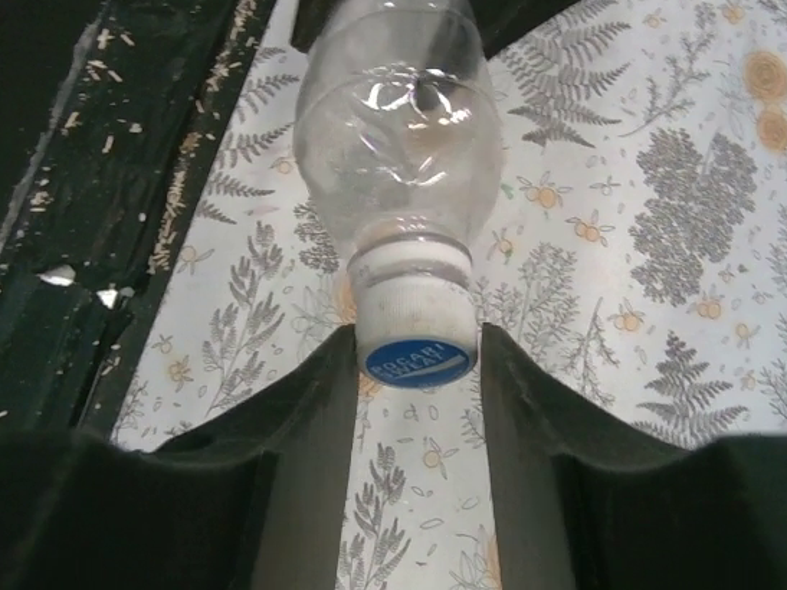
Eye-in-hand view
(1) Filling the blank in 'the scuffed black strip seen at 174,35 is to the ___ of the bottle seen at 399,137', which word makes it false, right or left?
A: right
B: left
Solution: A
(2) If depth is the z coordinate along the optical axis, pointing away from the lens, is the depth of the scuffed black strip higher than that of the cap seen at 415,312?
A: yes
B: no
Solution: A
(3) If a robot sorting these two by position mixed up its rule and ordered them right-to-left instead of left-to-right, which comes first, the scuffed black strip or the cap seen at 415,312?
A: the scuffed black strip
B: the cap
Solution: B
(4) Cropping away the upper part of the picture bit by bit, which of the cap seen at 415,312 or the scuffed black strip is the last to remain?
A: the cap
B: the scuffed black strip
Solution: A
